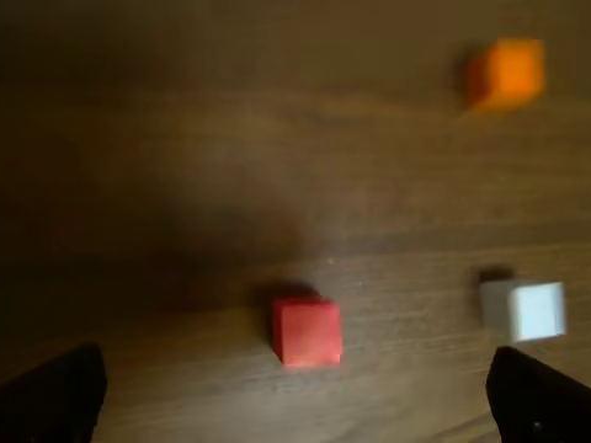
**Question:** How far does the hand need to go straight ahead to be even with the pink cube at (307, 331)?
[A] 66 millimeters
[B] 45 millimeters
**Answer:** A

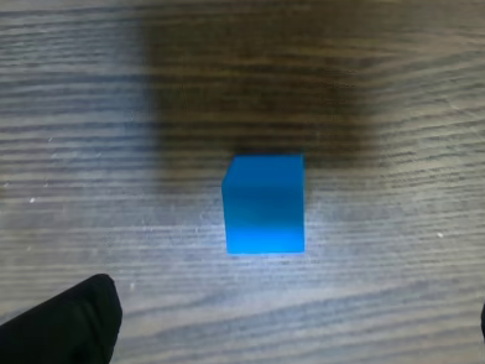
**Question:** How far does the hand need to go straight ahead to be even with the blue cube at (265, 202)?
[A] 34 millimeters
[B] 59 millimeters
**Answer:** A

